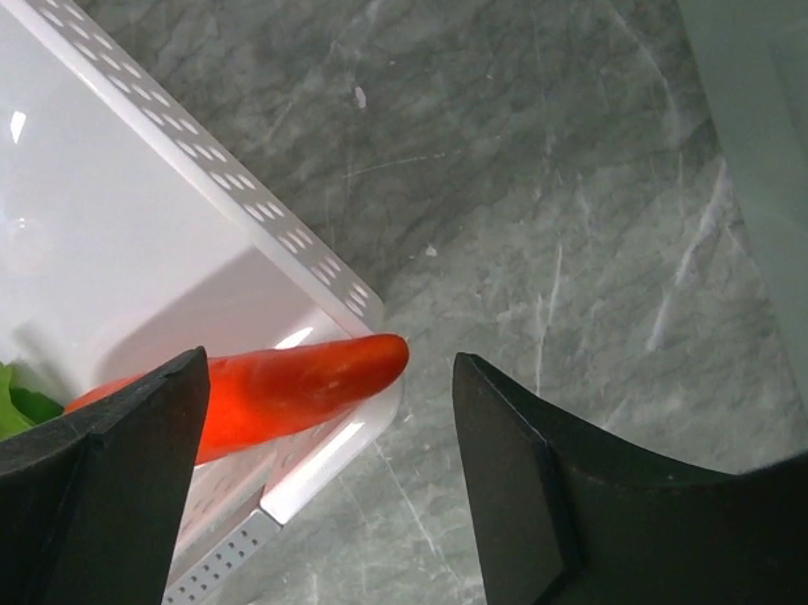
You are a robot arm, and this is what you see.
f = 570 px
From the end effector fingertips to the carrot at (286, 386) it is 0.016 m.
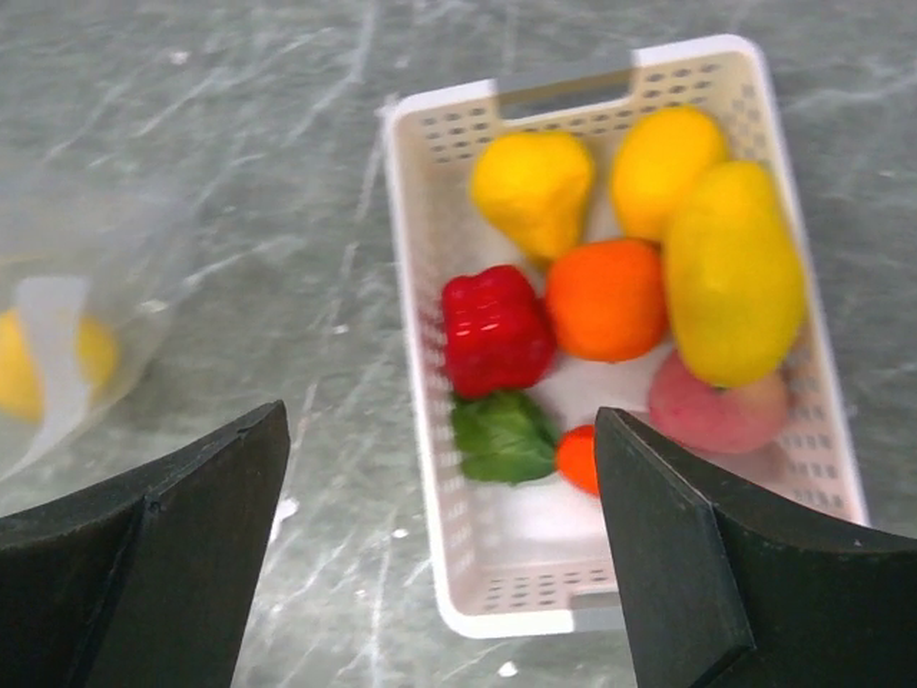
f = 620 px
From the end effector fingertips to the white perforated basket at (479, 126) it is 0.273 m.
